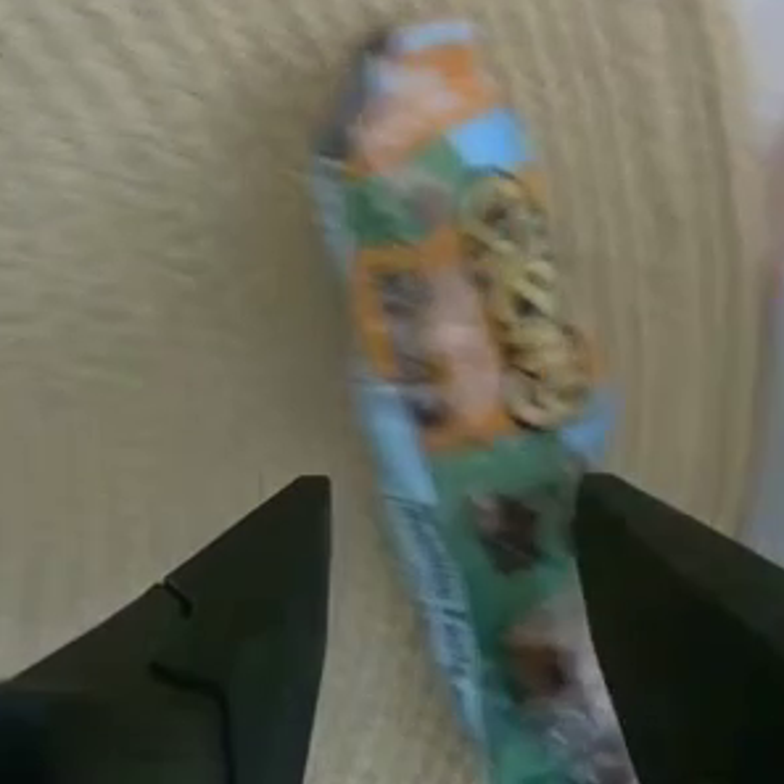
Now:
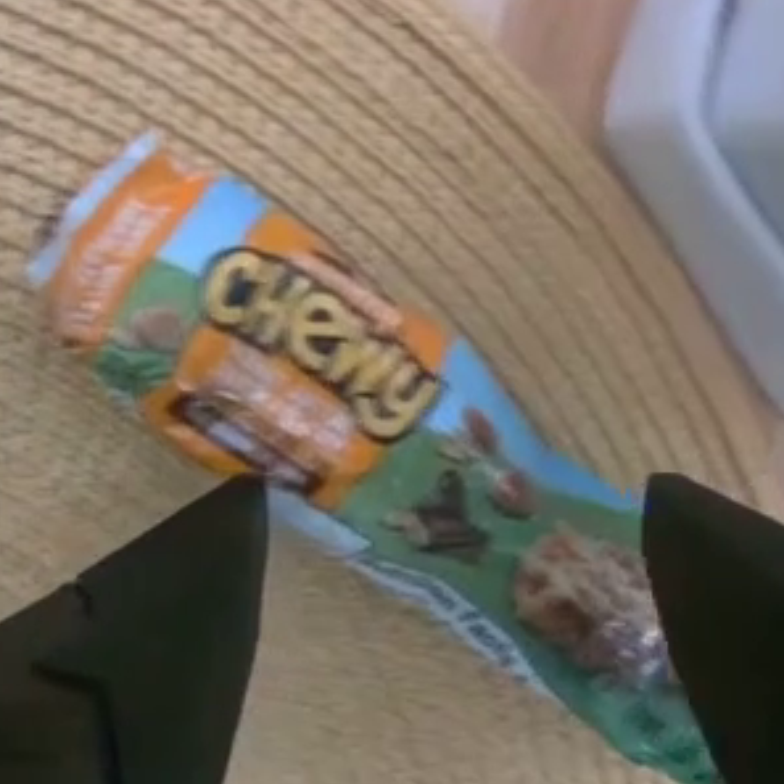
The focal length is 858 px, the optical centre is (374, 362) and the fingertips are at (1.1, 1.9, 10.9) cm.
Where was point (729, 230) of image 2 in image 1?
out of view
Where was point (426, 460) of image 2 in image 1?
[542, 463]
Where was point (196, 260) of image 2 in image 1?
[473, 159]
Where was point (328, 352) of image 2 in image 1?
[522, 316]
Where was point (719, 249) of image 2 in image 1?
out of view
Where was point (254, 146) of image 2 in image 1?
[538, 100]
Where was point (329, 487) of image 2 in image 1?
[446, 431]
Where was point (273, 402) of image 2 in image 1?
[455, 327]
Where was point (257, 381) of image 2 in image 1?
[455, 301]
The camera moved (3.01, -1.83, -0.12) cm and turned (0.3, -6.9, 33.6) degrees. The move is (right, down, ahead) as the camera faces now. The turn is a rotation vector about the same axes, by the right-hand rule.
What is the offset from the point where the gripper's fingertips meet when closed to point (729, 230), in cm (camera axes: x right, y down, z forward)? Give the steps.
Same point in image 1: out of view, so can't triangulate
Depth by eye ≈ 13.1 cm
Right of the camera = (x − centre x) × depth / focal length = (729 − 374) × 13.1 / 858 = 5.4 cm
Down from the camera = (y − centre y) × depth / focal length = (230 − 362) × 13.1 / 858 = -2.0 cm
Offset = (right, down, depth) − fingertips = (5.4, -2.0, 13.1) − (1.1, 1.9, 10.9) = (4.3, -3.9, 2.2) cm
Between the fingers? no
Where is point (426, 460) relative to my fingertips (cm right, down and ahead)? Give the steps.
Same point in image 1: (542, 463)
Lens distortion: small
Without the rotation = (542, 463) rotated by (-0.3, 6.9, -33.6) degrees = (677, 327)
Parallax in x = 677 − 426 = 251 px
Pixels from centre = 677 − 374 = 303 px
Depth = (focal length × move right − pixels from centre × move ahead) / parallax = (858 × 3.01 − 303 × (-0.12)) / 251 = (2582.58 − (-36.36)) / 251 = 2618.94 / 251 = 10.4 cm
Right of the camera = (x − centre x) × depth / focal length = (426 − 374) × 10.4 / 858 = 0.6 cm
Down from the camera = (y − centre y) × depth / focal length = (460 − 362) × 10.4 / 858 = 1.2 cm
Offset = (right, down, depth) − fingertips = (0.6, 1.2, 10.4) − (1.1, 1.9, 10.9) = (-0.5, -0.7, -0.5) cm
Between the fingers? yes
